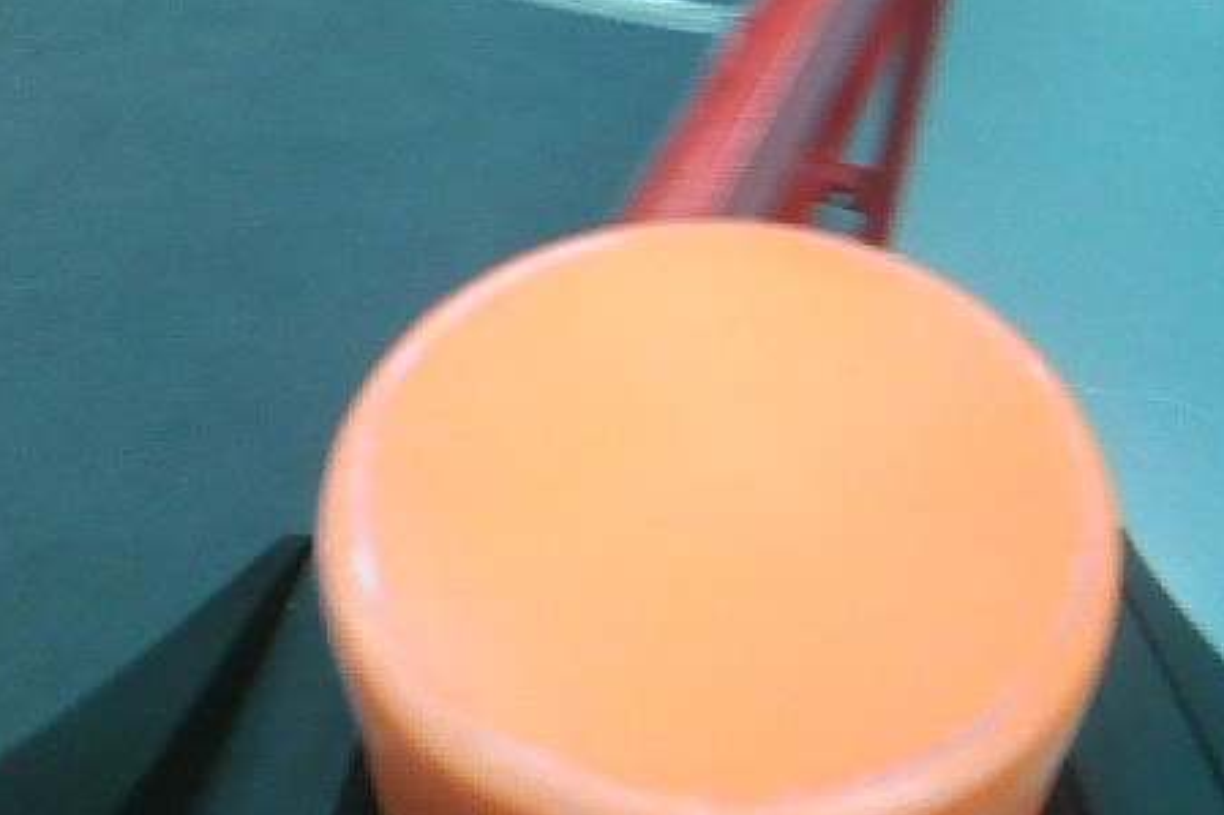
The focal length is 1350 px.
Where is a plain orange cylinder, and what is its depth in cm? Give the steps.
Location: (721, 527)
Edge pixels: (323, 584), (1116, 584)
Span in the image = 1116 - 323 = 793 px
Real span ≈ 4.6 cm
Depth = focal length × real span / span in the image = 1350 × 4.6 / 793 = 7.8 cm
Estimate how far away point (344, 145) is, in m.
0.60
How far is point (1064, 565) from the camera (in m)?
0.08
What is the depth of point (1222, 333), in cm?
153.1
